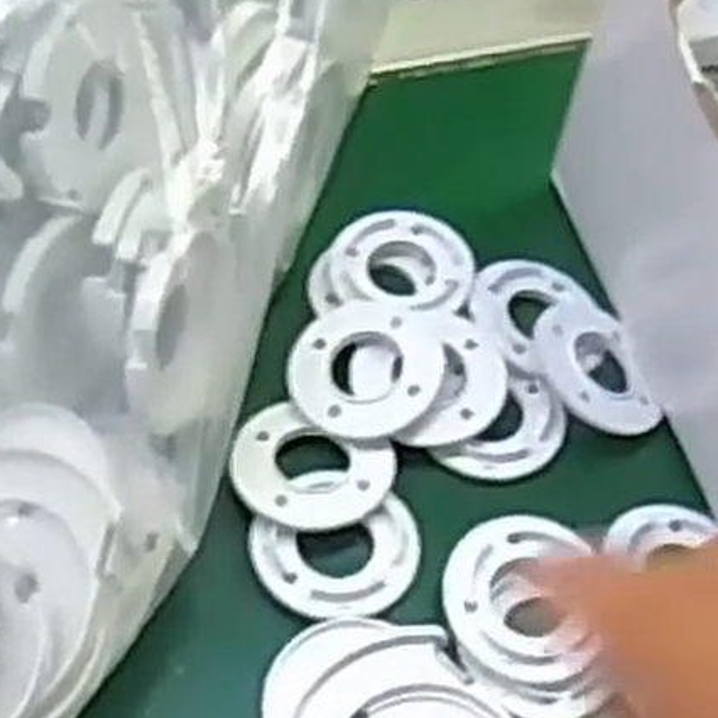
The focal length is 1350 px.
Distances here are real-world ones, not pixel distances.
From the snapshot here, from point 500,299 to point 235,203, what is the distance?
0.093m

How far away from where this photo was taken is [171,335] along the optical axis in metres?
0.354

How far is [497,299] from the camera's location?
40.8 cm

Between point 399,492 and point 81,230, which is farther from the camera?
point 399,492

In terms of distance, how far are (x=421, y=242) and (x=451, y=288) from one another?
20 mm

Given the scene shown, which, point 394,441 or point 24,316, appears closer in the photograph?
point 24,316

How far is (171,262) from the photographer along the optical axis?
0.320m

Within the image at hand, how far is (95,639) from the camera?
30.5 cm

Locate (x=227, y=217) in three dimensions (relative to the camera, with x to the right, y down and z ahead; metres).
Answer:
(-0.035, -0.038, 0.359)

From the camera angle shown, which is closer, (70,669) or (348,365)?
(70,669)

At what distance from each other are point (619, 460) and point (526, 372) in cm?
3.7

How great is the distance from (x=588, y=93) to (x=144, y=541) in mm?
194

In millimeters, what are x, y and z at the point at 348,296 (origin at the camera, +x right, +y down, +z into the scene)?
(-3, -19, 404)

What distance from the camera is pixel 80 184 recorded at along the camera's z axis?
0.329 meters

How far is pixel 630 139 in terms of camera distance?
15.97 inches

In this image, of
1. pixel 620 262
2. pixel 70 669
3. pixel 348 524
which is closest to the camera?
pixel 70 669

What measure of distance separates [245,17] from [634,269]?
0.464ft

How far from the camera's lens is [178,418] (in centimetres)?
35.3

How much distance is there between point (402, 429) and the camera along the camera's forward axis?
0.377 metres

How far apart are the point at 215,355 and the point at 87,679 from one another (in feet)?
0.306

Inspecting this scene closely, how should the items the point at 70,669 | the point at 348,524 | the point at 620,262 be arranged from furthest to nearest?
the point at 620,262
the point at 348,524
the point at 70,669

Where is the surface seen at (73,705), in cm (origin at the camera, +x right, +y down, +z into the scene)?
(-6.2, 7.5, 30.1)

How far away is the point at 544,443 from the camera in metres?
0.389
